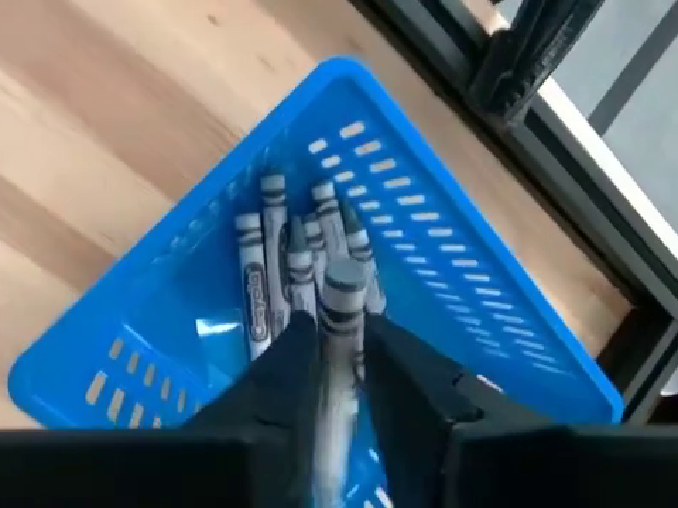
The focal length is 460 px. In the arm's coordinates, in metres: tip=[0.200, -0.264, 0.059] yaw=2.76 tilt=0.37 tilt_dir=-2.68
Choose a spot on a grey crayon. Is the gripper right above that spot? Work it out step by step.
Grey crayon: pixel (338, 332)
Where the gripper would land: (297, 293)
Offset right in the picture ≈ -0.007 m, after correcting for the viewing angle (in raw pixels, the point is right of the landing spot)
Offset up in the picture ≈ 0.004 m
Picture right, in the arm's axes = (cos(yaw), sin(yaw)) = (cos(2.76), sin(2.76)) = (-0.928, 0.372)
Picture up, in the arm's axes = (-sin(yaw), cos(yaw)) = (-0.372, -0.928)
Move = offset right · picture right + offset up · picture up = -0.007 · (-0.928, 0.372) + 0.004 · (-0.372, -0.928) = (0.005, -0.006) m
New position = tip + move = (0.200, -0.264) + (0.005, -0.006) = (0.205, -0.270) m
Length of the move = √(0.005² + (-0.006)²) = 0.008 m
Lined up (within 0.02 m)? 0.008 < 0.02, so yes
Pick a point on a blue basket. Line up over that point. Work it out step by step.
Blue basket: pixel (451, 254)
Where the gripper would land: (297, 293)
Offset right in the picture ≈ 0.048 m
Offset up in the picture ≈ 0.015 m
Picture right, in the arm's axes = (cos(yaw), sin(yaw)) = (cos(2.76), sin(2.76)) = (-0.928, 0.372)
Picture up, in the arm's axes = (-sin(yaw), cos(yaw)) = (-0.372, -0.928)
Move = offset right · picture right + offset up · picture up = 0.048 · (-0.928, 0.372) + 0.015 · (-0.372, -0.928) = (-0.050, 0.004) m
New position = tip + move = (0.200, -0.264) + (-0.050, 0.004) = (0.150, -0.260) m
Length of the move = √((-0.050)² + 0.004²) = 0.050 m
Lined up to begin with (within 0.02 m)? 0.050 ≥ 0.02, so no
